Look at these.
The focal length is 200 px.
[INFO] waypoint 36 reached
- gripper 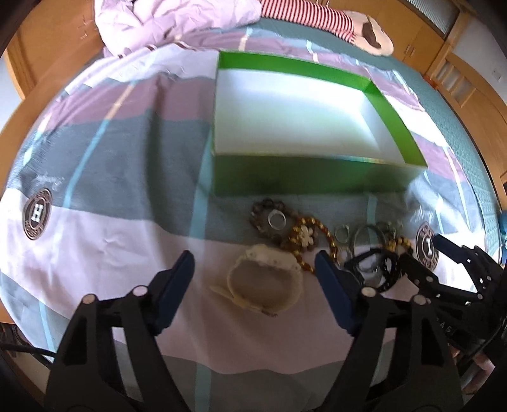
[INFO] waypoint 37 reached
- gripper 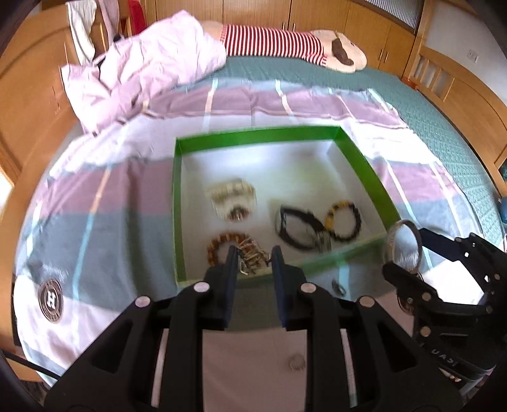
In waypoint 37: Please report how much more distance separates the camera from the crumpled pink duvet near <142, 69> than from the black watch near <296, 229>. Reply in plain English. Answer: The camera's distance to the crumpled pink duvet near <142, 69> is greater than its distance to the black watch near <296, 229> by 14.1 centimeters.
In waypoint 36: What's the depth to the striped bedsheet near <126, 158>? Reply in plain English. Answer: Measured from the camera, the striped bedsheet near <126, 158> is 20.8 centimeters away.
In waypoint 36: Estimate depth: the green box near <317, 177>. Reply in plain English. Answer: The green box near <317, 177> appears at a camera distance of 18.4 centimeters.
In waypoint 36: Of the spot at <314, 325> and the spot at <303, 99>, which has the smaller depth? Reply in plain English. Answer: Between the spot at <314, 325> and the spot at <303, 99>, the one more in the foreground is the spot at <314, 325>.
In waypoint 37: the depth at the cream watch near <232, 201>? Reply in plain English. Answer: The photo places the cream watch near <232, 201> at a depth of 24.6 centimeters.
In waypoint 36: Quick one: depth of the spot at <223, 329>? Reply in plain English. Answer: The range from the camera to the spot at <223, 329> is 15.0 centimeters.
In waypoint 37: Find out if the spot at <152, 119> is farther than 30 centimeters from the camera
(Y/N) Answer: Y.
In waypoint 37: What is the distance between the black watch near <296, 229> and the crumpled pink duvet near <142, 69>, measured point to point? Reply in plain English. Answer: Measured point to point, the black watch near <296, 229> and the crumpled pink duvet near <142, 69> are 60.1 centimeters apart.
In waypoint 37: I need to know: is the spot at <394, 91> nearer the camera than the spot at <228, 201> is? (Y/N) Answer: N.
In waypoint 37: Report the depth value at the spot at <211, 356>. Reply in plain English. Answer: The spot at <211, 356> is at a depth of 17.3 centimeters.
